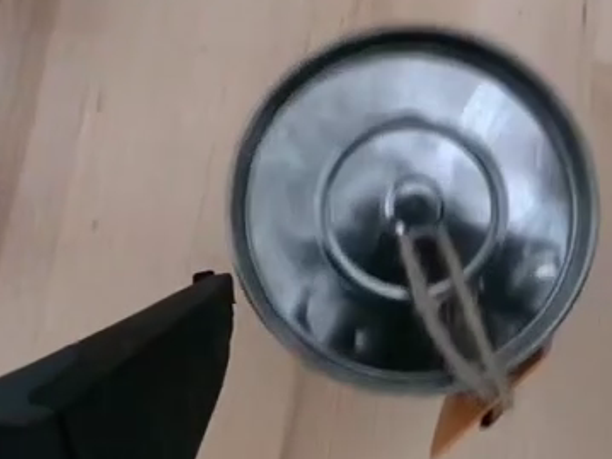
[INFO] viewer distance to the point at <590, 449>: 18.4 centimetres.
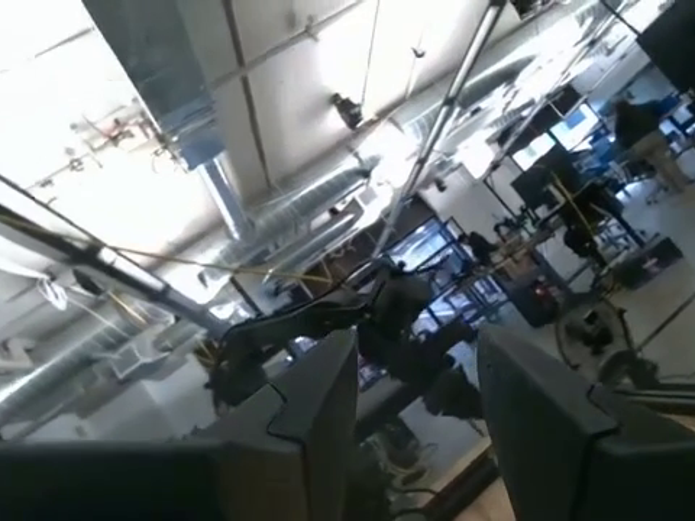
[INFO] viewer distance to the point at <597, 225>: 453.6 centimetres.
